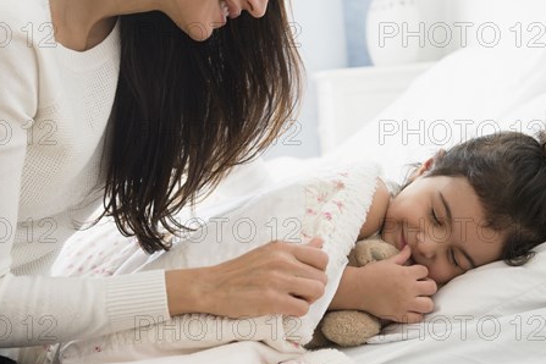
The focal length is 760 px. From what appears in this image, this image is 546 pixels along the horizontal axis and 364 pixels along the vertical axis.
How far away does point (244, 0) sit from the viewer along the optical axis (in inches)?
42.6

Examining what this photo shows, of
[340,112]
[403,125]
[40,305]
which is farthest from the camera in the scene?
[340,112]

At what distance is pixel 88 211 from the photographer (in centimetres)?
123

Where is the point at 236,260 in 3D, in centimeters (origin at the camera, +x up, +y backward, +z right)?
(-10, -101, -5)

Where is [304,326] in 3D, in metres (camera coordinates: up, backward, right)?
(-0.19, -1.01, 0.04)

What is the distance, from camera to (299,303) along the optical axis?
38.8 inches

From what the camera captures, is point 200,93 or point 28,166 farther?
point 200,93

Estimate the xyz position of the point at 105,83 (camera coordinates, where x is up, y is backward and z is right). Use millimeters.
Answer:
(144, -1109, -245)

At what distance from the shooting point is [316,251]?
3.38ft

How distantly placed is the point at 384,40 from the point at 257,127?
1.92 meters

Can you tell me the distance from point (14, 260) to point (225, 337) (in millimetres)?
351

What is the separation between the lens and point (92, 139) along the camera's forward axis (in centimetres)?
110

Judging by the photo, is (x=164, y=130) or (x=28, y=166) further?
(x=164, y=130)

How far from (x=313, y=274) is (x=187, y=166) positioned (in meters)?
0.36

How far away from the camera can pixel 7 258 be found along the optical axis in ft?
3.17

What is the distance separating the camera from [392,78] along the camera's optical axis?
2.93m

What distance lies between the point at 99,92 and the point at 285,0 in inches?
14.4

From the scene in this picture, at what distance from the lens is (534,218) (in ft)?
3.85

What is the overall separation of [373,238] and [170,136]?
367mm

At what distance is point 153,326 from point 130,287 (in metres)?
0.06

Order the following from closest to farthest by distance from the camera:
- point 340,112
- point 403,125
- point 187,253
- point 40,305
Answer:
point 40,305
point 187,253
point 403,125
point 340,112

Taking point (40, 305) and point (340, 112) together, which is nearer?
point (40, 305)

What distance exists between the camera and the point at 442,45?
3.38m
